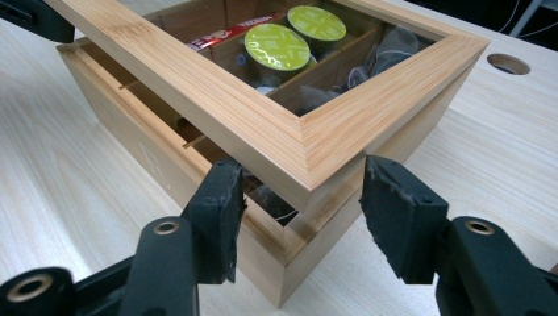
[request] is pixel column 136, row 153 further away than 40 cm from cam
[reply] Nope.
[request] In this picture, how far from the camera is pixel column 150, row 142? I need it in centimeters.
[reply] Roughly 16.4 cm.
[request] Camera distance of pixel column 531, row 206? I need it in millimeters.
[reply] Roughly 223 mm.
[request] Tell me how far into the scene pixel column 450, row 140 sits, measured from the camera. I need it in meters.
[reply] Roughly 0.267 m.
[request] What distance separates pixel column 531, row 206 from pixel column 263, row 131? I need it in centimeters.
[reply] Roughly 24.6 cm.
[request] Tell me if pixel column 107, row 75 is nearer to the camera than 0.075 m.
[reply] Nope.
